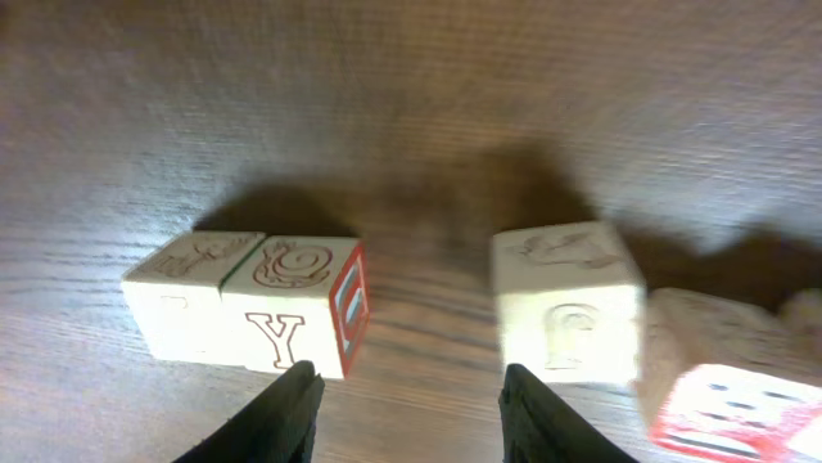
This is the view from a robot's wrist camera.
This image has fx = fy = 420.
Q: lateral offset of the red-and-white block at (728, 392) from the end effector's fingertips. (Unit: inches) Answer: Right by 3.0 in.
